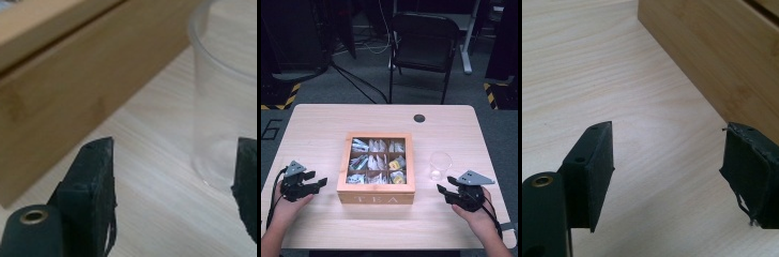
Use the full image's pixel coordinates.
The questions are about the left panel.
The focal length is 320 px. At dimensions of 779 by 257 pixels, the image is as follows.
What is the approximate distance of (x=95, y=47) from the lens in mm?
183

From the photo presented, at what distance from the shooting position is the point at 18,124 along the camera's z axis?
6.40 inches

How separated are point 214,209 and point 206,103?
69mm

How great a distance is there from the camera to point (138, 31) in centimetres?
21.0

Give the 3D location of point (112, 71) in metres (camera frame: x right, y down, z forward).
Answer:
(-0.010, -0.037, 0.208)

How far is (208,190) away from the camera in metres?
0.185

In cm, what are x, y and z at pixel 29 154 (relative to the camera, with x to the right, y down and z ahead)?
(-5.5, 1.5, 18.0)

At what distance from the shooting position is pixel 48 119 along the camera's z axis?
0.179m

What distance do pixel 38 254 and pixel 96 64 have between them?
0.147 metres

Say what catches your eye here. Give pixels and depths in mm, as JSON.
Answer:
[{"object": "box", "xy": [21, 76], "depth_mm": 151}]

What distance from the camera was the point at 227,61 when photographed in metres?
0.160

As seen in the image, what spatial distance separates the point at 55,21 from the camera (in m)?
0.151

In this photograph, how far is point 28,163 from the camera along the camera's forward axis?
0.596 feet

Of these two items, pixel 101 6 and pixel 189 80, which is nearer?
pixel 101 6

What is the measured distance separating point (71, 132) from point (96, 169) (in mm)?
126

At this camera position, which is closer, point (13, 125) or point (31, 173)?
point (13, 125)

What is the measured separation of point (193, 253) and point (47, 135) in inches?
4.09

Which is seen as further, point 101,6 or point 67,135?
point 67,135
